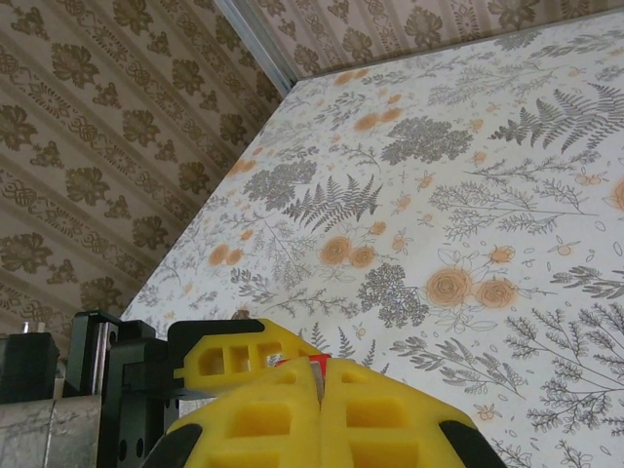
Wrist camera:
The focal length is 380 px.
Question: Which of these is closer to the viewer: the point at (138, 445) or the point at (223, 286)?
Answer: point at (138, 445)

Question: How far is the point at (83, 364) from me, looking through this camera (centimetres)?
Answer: 14.0

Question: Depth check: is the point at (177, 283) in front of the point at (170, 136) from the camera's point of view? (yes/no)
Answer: Yes.

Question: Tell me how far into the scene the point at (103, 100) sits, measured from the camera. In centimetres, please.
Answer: 64.7

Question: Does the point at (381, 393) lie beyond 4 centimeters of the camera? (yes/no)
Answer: Yes.

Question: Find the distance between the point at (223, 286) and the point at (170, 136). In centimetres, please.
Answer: 36.6

